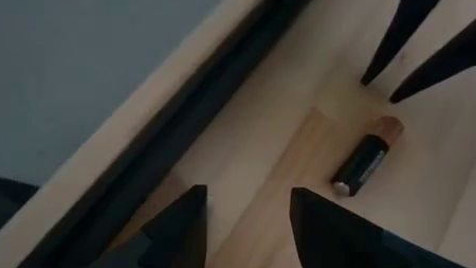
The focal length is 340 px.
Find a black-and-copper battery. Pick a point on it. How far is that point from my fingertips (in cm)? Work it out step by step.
Where the fingertips would meet: pixel (247, 200), depth ≈ 11.0 cm
Black-and-copper battery: pixel (353, 174), depth ≈ 16.7 cm
Ahead = object depth − fingertip depth = 16.7 − 11.0 = 5.7 cm
Right of the fingertips ≈ 5.7 cm
Down from the fingertips ≈ -0.3 cm
Straight-line distance = √(ahead² + right² + down²) = √(5.7² + 5.7² + (-0.3)²) = 8.1 cm
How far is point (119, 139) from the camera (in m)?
0.153
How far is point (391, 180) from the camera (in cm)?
17.9
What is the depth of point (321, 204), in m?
0.089
